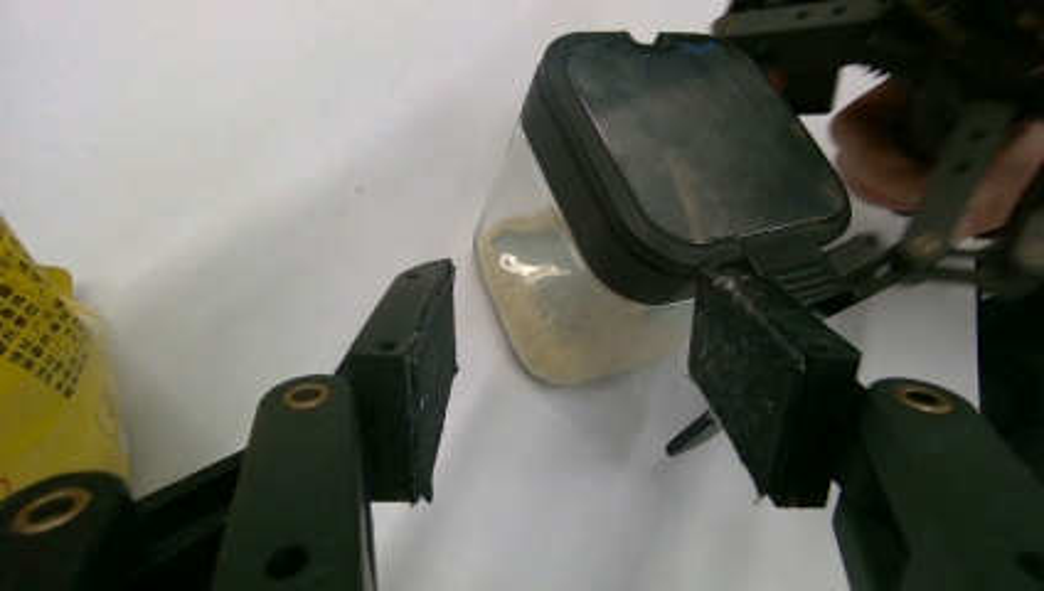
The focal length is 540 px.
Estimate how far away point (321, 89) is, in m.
0.221
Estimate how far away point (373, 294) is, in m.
0.184
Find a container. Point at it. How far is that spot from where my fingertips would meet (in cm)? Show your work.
Where the fingertips would meet: pixel (569, 305), depth ≈ 11.2 cm
Container: pixel (668, 176), depth ≈ 13.3 cm
Ahead = object depth − fingertip depth = 13.3 − 11.2 = 2.1 cm
Right of the fingertips ≈ 2.6 cm
Down from the fingertips ≈ -3.2 cm
Total distance = √(ahead² + right² + down²) = √(2.1² + 2.6² + (-3.2)²) = 4.6 cm
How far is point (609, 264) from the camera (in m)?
0.132
